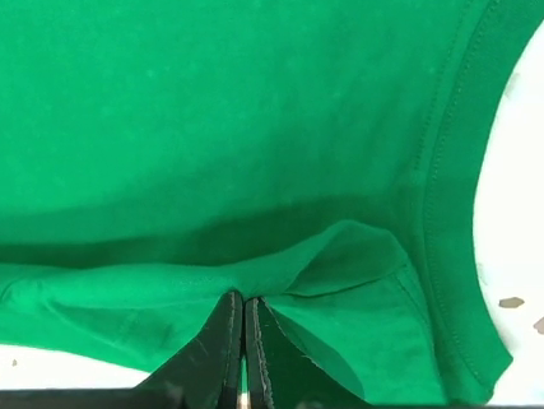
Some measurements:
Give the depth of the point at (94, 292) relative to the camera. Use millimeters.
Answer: 276 mm, roughly.
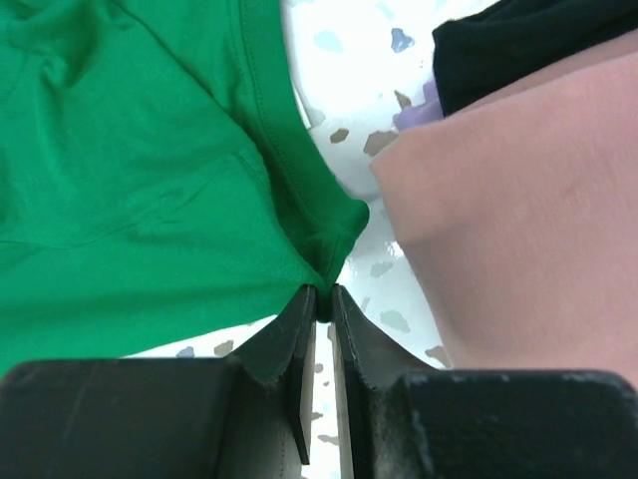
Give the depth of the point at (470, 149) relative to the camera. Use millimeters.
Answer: 112 mm, roughly.
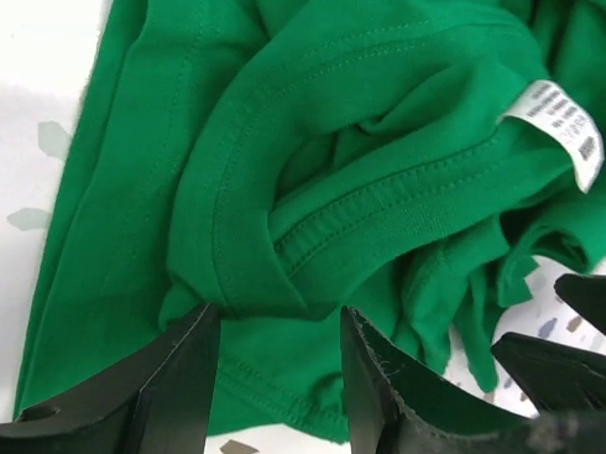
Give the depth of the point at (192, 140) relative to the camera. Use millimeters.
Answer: 160 mm, roughly.
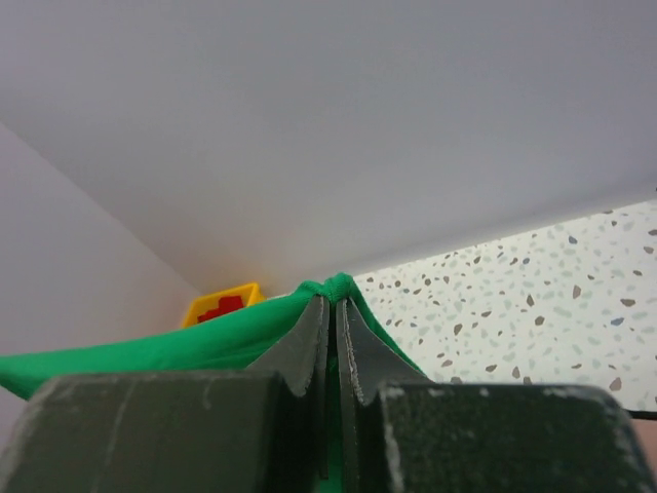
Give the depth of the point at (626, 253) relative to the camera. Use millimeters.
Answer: 679 mm, roughly.
